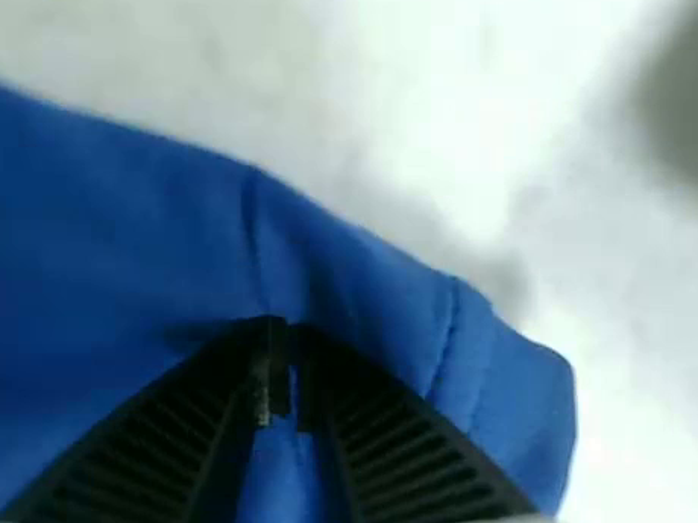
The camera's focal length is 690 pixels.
Q: Can you tell if point <430, 317> is closer to the camera than point <668, 363>?
A: Yep
Q: Point <323, 234> closer than 20 cm to the lens?
A: Yep
Q: Estimate the camera's range to point <466, 29>. Measure in centimetres. Digits only.
A: 11.4
Q: Estimate the distance that separates point <668, 363> and point <466, 29>. Measure in centimetres. Digits only.
A: 7.5
Q: Need depth of point <150, 214> from the camera. Measure in centimetres. Digits only.
A: 11.3
Q: What's the distance from my viewpoint to point <2, 240> in centimetres? Digits only.
A: 11.1
